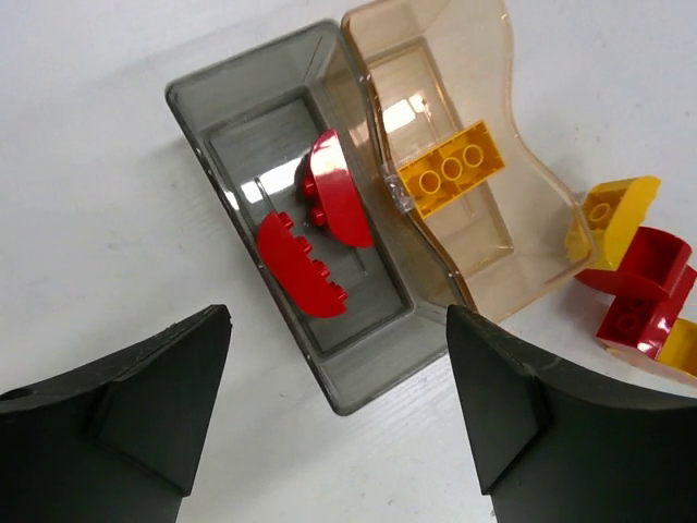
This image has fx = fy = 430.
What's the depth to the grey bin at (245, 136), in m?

0.24 m

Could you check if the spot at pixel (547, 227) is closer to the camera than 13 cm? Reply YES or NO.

NO

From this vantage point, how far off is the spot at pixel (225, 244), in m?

0.24 m

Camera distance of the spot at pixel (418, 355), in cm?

21 cm

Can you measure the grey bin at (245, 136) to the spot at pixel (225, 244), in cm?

6 cm

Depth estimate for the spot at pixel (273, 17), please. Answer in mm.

236 mm

